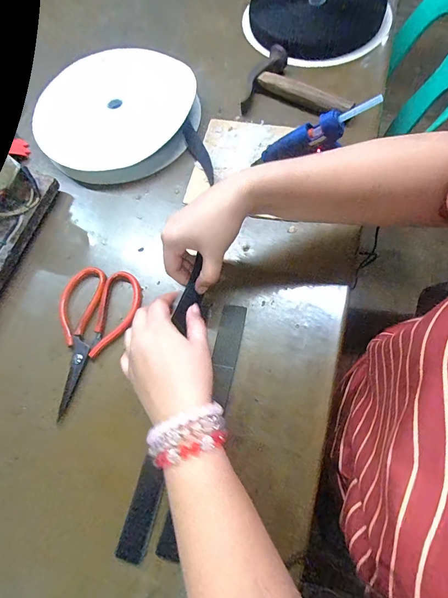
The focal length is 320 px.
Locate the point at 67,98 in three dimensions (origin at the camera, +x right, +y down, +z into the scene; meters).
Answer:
(-0.237, -0.304, 0.478)

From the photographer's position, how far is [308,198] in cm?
29.7

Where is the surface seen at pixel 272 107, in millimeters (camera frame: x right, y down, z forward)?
(77, -307, 506)

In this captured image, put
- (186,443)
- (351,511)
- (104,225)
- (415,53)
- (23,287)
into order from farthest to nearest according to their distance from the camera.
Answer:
(415,53), (104,225), (23,287), (351,511), (186,443)

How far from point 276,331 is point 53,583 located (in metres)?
0.319

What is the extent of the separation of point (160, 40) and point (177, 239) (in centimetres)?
91.2

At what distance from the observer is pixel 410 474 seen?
189mm

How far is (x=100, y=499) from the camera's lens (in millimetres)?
313

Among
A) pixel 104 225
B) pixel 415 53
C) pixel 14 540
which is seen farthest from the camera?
pixel 415 53

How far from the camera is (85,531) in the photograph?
30.1cm

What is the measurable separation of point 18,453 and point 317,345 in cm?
34.2

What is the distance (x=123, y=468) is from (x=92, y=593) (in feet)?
0.331

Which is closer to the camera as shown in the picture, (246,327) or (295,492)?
(295,492)

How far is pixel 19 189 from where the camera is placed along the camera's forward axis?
414 millimetres

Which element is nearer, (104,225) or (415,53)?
(104,225)

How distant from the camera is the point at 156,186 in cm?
45.0

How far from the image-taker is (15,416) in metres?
0.349

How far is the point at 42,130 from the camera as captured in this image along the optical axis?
47.3 cm

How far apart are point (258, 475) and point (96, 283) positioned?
0.289 meters

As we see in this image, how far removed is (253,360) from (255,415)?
0.189ft

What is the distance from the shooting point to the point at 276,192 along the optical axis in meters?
0.293

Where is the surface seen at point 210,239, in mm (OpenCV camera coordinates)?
(-14, -57, 305)

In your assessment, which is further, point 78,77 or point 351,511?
point 78,77
